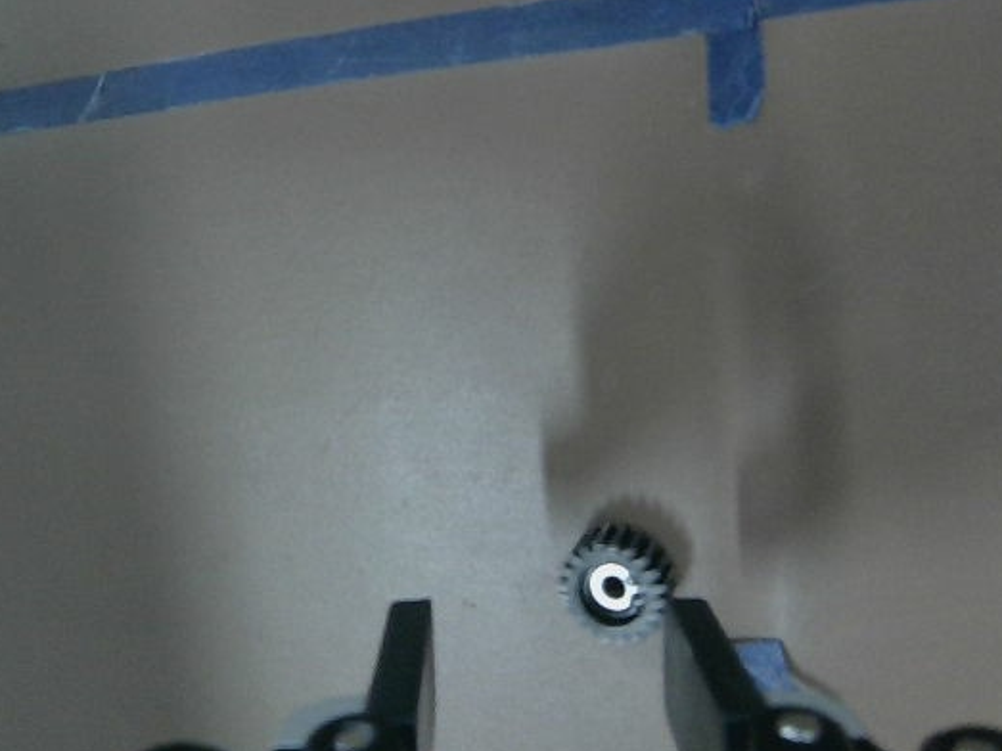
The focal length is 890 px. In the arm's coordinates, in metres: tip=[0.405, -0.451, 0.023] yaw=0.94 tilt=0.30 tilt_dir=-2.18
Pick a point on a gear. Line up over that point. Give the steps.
Gear: at (615, 585)
Going straight down, the gripper lands at: (575, 594)
Offset right in the picture: about 0.008 m
Offset up in the picture: about 0.002 m
Picture right, in the arm's axes = (cos(yaw), sin(yaw)) = (cos(0.94), sin(0.94)) = (0.590, 0.808)
Picture up, in the arm's axes = (-sin(yaw), cos(yaw)) = (-0.808, 0.590)
Move = offset right * picture right + offset up * picture up = 0.008 * (0.590, 0.808) + 0.002 * (-0.808, 0.590) = (0.003, 0.008) m
Target = tip + move = (0.405, -0.451) + (0.003, 0.008) = (0.408, -0.443) m
Distance to move = sqrt(0.003^2 + 0.008^2) = 0.009 m
Lined up to begin with (within 0.02 m)? 0.009 < 0.02, so yes
